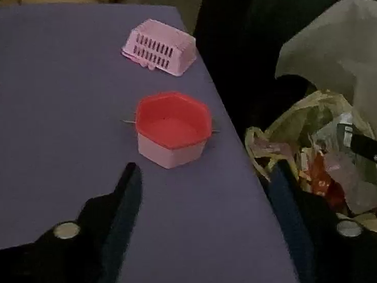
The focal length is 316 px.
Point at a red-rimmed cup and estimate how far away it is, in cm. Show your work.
Position in the image: (173, 129)
Endpoints: (169, 91), (178, 166)
Apparent size = sqrt((178 - 169)**2 + (166 - 91)**2) = 76 px
True size ~ 6.9 cm
Distance from the camera = focal length * true size / apparent size = 316 * 6.9 / 76 = 28.7 cm
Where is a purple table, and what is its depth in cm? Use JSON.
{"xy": [3, 177], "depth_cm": 21.5}
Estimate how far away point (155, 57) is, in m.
0.367
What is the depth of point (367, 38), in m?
0.431
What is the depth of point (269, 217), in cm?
24.3
